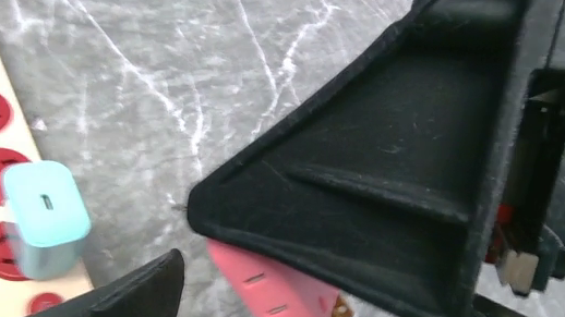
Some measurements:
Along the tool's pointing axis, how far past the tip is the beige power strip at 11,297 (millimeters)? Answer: Close to 16 millimeters.
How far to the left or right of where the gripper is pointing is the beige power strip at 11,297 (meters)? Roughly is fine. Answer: 0.14 meters to the left to line up with the beige power strip at 11,297.
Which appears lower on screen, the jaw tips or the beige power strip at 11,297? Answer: The beige power strip at 11,297 is lower in the camera image.
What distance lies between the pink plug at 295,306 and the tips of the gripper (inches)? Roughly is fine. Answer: 1 inch.
